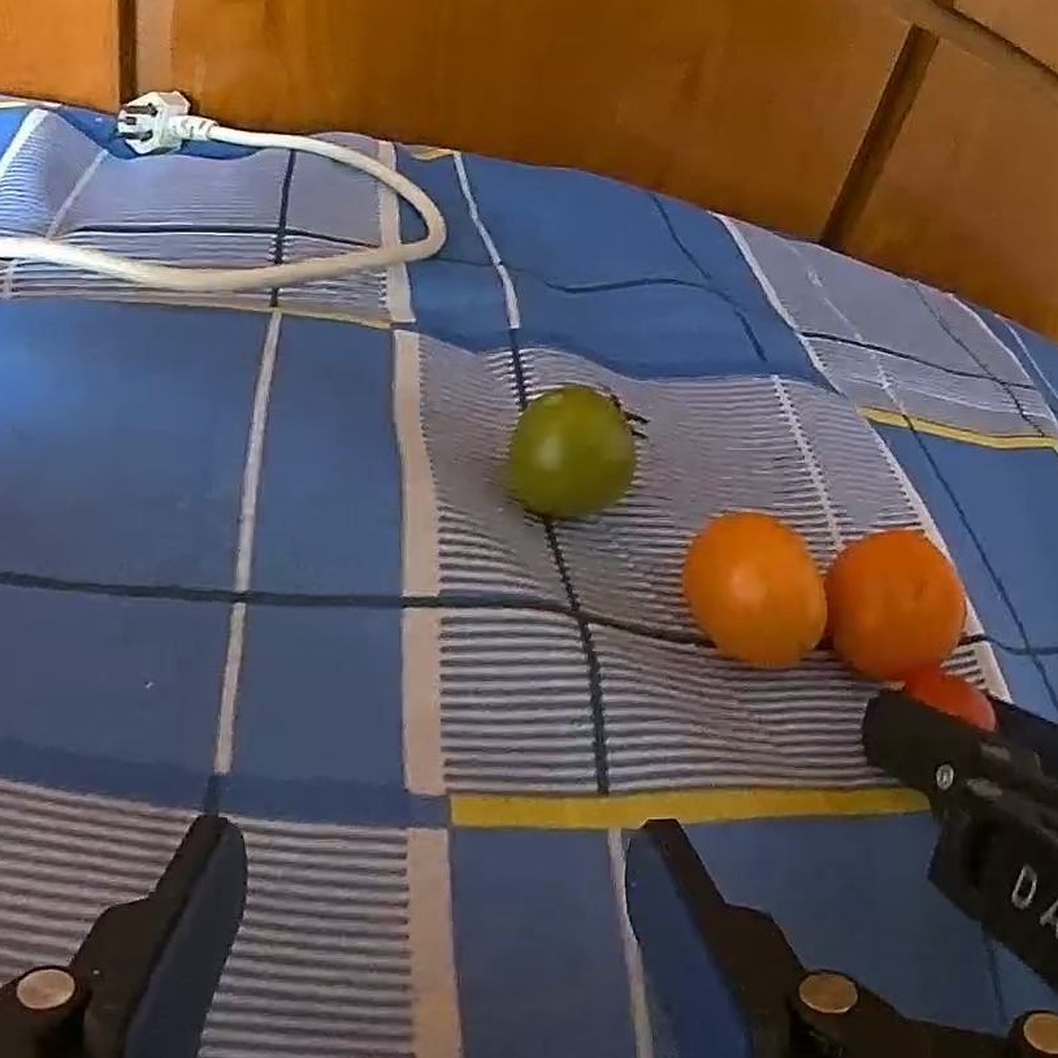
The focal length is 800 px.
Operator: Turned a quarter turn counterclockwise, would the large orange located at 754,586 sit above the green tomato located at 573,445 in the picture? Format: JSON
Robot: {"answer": "yes"}
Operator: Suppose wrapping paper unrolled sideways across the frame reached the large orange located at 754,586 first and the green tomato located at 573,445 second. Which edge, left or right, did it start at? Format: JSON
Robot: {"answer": "right"}
